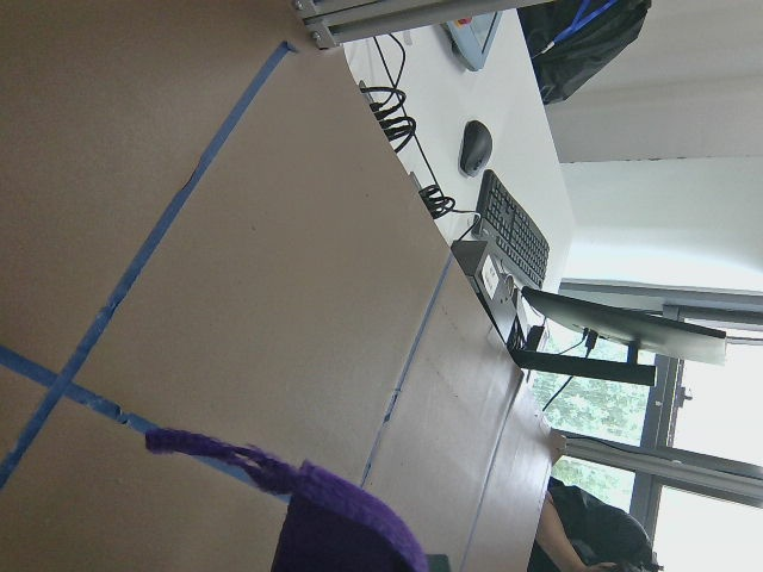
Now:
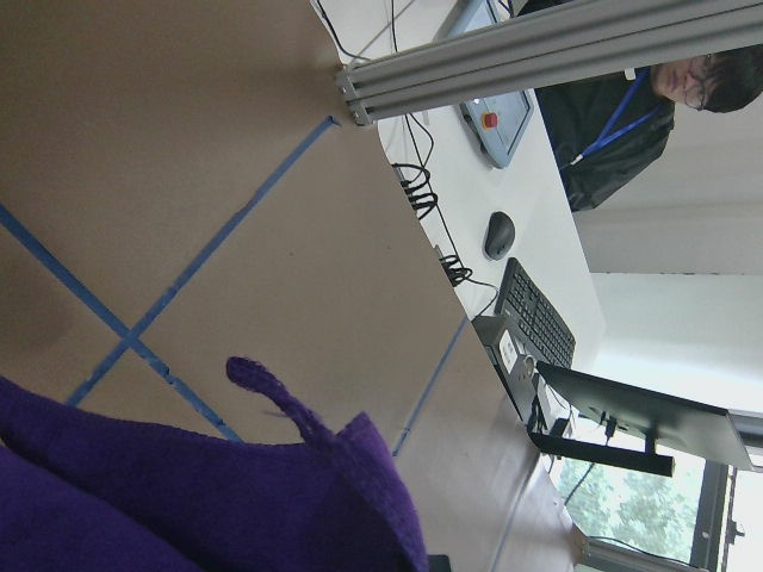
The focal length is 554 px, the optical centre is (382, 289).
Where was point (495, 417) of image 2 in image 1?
[482, 352]
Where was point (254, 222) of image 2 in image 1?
[202, 199]
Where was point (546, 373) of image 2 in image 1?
[530, 297]
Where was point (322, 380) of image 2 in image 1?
[304, 366]
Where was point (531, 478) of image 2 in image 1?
[515, 399]
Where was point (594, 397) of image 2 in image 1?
[576, 316]
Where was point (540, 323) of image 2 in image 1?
[517, 236]
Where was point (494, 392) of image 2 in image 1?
[480, 327]
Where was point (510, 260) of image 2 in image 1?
[486, 172]
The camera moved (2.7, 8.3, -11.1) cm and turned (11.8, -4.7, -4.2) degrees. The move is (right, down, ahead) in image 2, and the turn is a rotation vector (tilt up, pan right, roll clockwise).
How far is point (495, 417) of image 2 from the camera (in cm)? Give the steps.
In image 1: (482, 352)
Lens distortion: small
With the camera's turn undone = (482, 352) rotated by (-11.8, 4.7, 4.2) degrees = (526, 484)
Parallax in y = 484 − 417 = 67 px
Pixels from centre = 484 − 289 = 195 px
Depth = (focal length × move down − pixels from centre × move ahead) / parallax = (554 × 8.3 − 195 × (-11.1)) / 67 = (4598.2 − (-2164.5)) / 67 = 6762.7 / 67 = 100.9 cm
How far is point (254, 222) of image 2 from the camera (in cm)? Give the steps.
In image 1: (202, 199)
Lens distortion: small
With the camera's turn undone = (202, 199) rotated by (-11.8, 4.7, 4.2) degrees = (256, 304)
Parallax in y = 304 − 222 = 82 px
Pixels from centre = 304 − 289 = 15 px
Depth = (focal length × move down − pixels from centre × move ahead) / parallax = (554 × 8.3 − 15 × (-11.1)) / 82 = (4598.2 − (-166.5)) / 82 = 4764.7 / 82 = 58.1 cm
